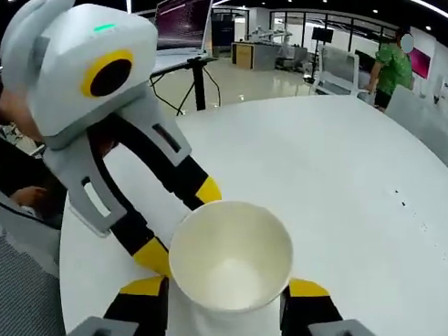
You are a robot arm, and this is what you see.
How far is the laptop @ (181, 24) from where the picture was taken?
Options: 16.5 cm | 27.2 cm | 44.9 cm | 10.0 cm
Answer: 44.9 cm
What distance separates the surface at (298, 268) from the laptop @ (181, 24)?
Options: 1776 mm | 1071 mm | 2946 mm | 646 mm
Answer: 646 mm
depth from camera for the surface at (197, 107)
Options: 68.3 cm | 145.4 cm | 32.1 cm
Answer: 68.3 cm
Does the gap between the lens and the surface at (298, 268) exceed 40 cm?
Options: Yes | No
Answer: No
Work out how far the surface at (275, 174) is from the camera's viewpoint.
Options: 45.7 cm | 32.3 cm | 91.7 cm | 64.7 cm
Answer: 32.3 cm
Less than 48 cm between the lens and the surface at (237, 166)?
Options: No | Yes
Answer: Yes
